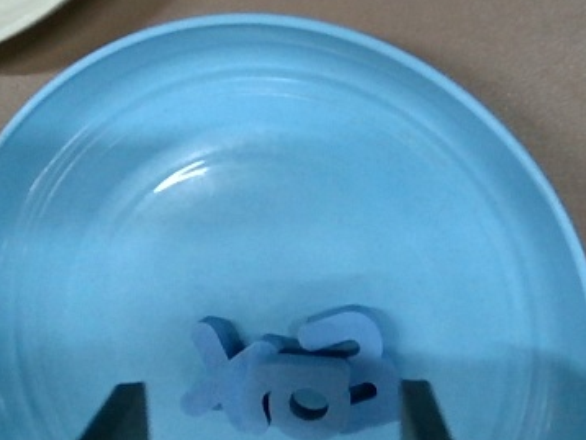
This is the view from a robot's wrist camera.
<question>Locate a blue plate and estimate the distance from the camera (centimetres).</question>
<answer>[279, 156], 19 cm</answer>
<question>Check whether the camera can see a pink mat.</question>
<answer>no</answer>
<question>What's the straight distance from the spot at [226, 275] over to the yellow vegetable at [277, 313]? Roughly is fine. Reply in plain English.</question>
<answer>I can't spot any yellow vegetable.</answer>
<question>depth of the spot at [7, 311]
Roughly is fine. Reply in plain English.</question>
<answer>About 21 cm.</answer>
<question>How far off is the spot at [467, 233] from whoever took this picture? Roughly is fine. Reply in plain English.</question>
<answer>18 cm or so.</answer>
